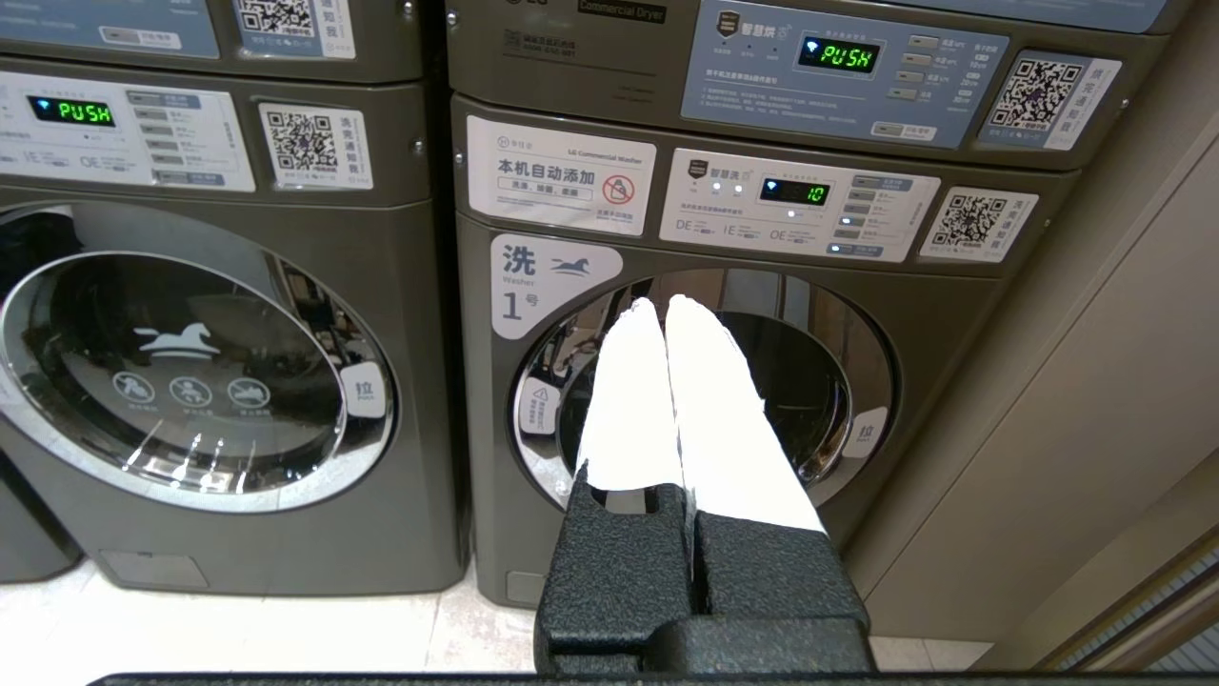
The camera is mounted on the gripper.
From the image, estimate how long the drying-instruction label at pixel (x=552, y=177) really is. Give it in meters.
About 0.187 m, I think.
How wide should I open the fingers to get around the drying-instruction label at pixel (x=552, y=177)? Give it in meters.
It's about 0.100 m across.
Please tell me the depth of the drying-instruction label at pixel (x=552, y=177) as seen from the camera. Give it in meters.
About 0.636 m from the camera.
